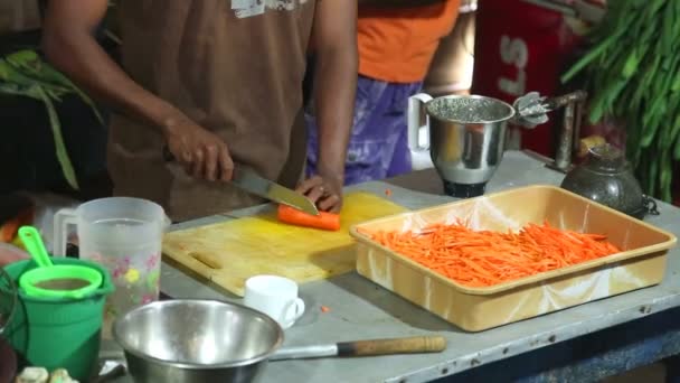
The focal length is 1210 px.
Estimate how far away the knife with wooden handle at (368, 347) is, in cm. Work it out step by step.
Endpoints: (273, 352), (447, 342)
Real size ≈ 31.5 cm
Apparent size = √((447 - 273)² + (352 - 342)²) = 174 px
Distance from the camera = focal length × real size / apparent size = 1210 × 31.5 / 174 = 219.1 cm
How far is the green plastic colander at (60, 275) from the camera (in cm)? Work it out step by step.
Endpoints: (18, 232), (100, 287)
Real size ≈ 16.9 cm
Apparent size = √((100 - 18)² + (287 - 232)²) = 99 px
Distance from the camera = focal length × real size / apparent size = 1210 × 16.9 / 99 = 206.6 cm
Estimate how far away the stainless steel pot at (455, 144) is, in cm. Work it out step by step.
Endpoints: (408, 115), (514, 115)
Real size ≈ 26.3 cm
Apparent size = 514 - 408 = 106 px
Distance from the camera = focal length × real size / apparent size = 1210 × 26.3 / 106 = 300.2 cm
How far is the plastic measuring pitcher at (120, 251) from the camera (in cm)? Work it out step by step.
Endpoints: (109, 196), (109, 338)
Real size ≈ 26.0 cm
Apparent size = 338 - 196 = 142 px
Distance from the camera = focal length × real size / apparent size = 1210 × 26.0 / 142 = 221.5 cm
